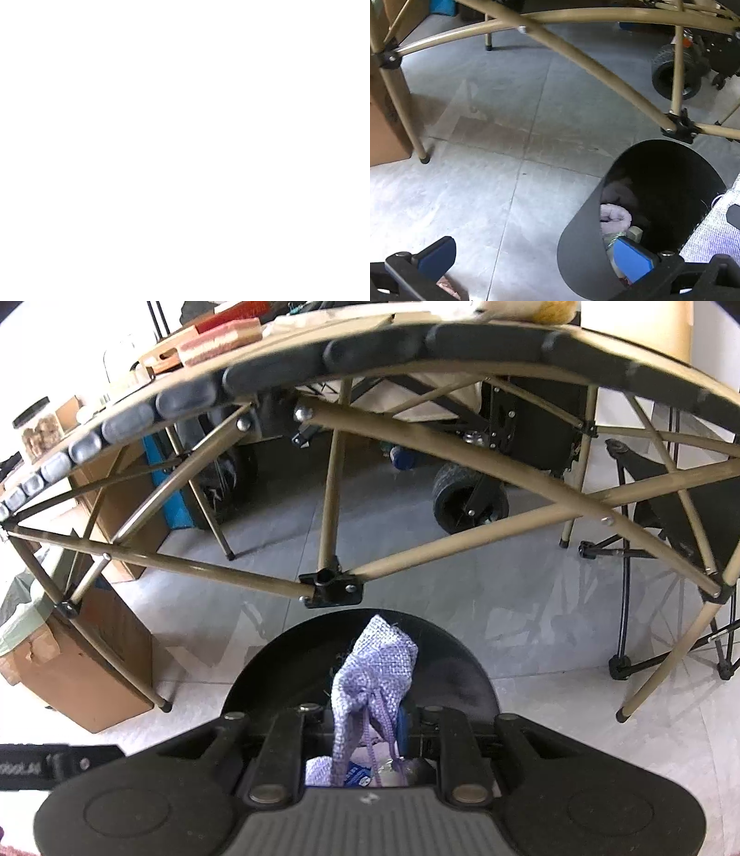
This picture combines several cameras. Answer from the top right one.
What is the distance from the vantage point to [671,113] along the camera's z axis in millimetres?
297

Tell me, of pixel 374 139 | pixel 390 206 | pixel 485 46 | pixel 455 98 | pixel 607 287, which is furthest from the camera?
pixel 485 46

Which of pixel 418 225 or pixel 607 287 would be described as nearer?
pixel 607 287

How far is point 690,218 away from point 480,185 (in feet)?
1.388

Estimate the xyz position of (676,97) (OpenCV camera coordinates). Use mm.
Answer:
(157, -72, 298)

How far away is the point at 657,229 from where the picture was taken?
464 millimetres

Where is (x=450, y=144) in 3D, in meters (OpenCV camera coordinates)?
(-0.248, -0.018, 0.568)

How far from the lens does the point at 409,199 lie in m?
0.482

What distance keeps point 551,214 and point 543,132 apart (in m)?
0.206

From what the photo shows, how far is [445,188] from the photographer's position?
51.2cm

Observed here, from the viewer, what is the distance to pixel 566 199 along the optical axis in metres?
0.551

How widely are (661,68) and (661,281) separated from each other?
29.64 inches

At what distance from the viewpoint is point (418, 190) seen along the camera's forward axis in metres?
0.496

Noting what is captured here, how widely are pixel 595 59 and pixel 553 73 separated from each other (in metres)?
0.179

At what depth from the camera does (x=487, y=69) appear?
711 millimetres

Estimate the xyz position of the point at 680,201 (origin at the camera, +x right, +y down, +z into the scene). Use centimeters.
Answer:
(21.4, 8.1, 38.7)

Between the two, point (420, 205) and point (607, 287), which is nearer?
point (607, 287)

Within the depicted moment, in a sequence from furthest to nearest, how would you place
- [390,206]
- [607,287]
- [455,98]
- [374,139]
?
1. [455,98]
2. [390,206]
3. [374,139]
4. [607,287]

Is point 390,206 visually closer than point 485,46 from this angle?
Yes

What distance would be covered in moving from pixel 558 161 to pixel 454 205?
25.7 centimetres

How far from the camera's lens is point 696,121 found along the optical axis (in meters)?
0.767

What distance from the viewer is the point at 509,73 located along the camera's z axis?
0.714 metres

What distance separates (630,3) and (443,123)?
3.230ft
